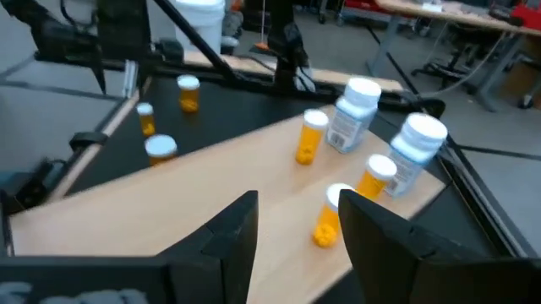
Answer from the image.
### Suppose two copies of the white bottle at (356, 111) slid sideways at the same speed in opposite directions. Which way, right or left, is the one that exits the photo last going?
left

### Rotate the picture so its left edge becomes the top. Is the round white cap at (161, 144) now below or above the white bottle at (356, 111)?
above

